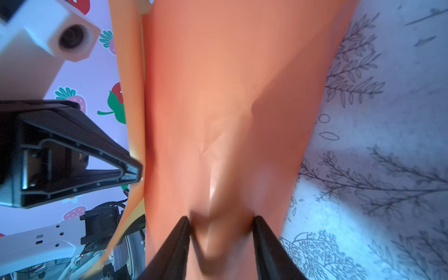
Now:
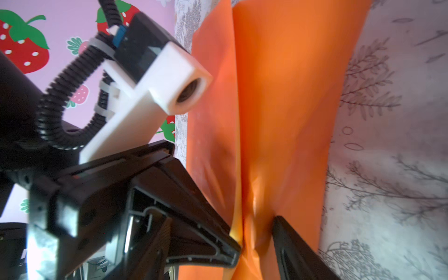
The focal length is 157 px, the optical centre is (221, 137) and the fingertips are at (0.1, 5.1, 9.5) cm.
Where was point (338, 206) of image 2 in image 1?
[308, 197]
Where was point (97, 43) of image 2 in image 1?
out of view
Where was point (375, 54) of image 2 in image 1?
[362, 32]
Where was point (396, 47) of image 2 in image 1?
[385, 25]
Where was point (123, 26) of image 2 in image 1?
out of view
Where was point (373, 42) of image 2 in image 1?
[361, 18]
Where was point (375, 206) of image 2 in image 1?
[345, 197]
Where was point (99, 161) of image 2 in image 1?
out of view
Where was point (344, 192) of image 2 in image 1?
[316, 184]
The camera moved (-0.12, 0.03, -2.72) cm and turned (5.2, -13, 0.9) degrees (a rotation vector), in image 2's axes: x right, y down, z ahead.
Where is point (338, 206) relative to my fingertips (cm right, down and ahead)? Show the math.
In image 1: (308, 197)
Lens distortion: small
Without the rotation = (308, 197) rotated by (-5.2, 13, -0.9) degrees = (369, 225)
Disparity in x = 369 - 338 = 31 px
Pixels from centre = 369 - 221 = 148 px
Depth = (focal length × move right - pixels from centre × move ahead) / disparity = (157 × (-0.12) - 148 × (-2.72)) / 31 = (-18.84 - (-402.56)) / 31 = 383.72 / 31 = 12.4 cm
Right of the camera ≈ 9.3 cm
Down from the camera ≈ 5.1 cm
From the fingertips = (right, down, depth) - fingertips = (9.3, 5.1, 12.4) - (0.1, 5.1, 9.5) = (9.2, 0.0, 2.9) cm
Between the fingers? no
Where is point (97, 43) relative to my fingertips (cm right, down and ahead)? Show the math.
In image 1: out of view, so can't triangulate
Depth by eye ≈ 9.4 cm
Right of the camera ≈ -7.4 cm
Down from the camera ≈ -5.2 cm
From the fingertips = (right, down, depth) - fingertips = (-7.4, -5.2, 9.4) - (0.1, 5.1, 9.5) = (-7.5, -10.3, -0.1) cm
Between the fingers? no
